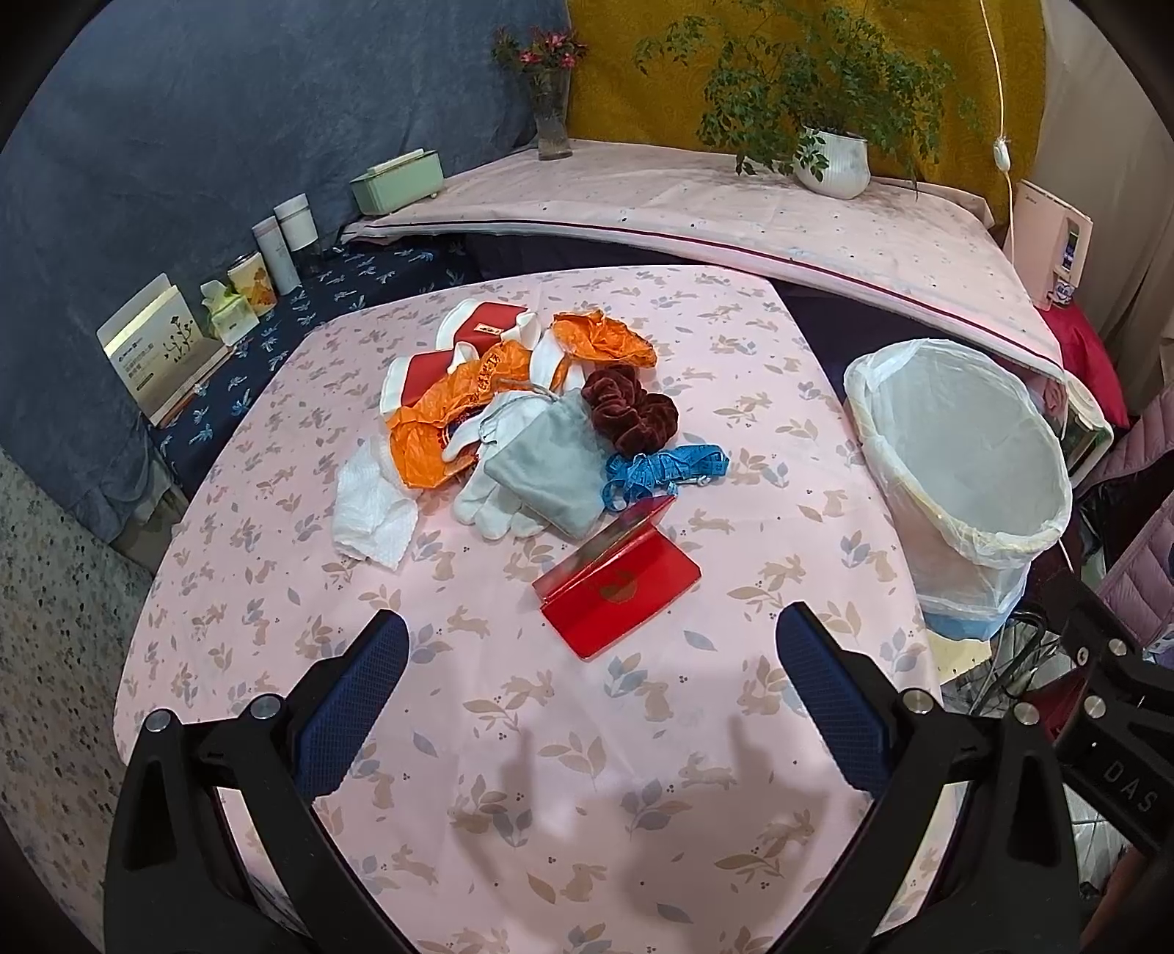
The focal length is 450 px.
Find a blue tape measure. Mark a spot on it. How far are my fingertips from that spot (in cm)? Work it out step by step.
Where the fingertips would meet: at (587, 594), depth ~ 13.1 cm
Blue tape measure: at (665, 470), depth ~ 29.6 cm
Forward = object depth - fingertip depth = 29.6 - 13.1 = 16.5 cm
Right of the fingertips ~ 5.1 cm
Down from the fingertips ~ -3.9 cm
Straight-line distance = sqrt(forward**2 + right**2 + down**2) = sqrt(16.5**2 + 5.1**2 + (-3.9)**2) = 17.7 cm
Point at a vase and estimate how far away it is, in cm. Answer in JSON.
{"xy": [551, 125], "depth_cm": 96.8}
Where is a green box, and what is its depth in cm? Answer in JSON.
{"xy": [397, 184], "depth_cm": 78.1}
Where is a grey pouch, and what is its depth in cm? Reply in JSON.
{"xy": [547, 463], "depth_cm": 29.6}
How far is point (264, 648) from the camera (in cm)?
25.3
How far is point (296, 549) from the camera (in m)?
0.311
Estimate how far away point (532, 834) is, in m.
0.174
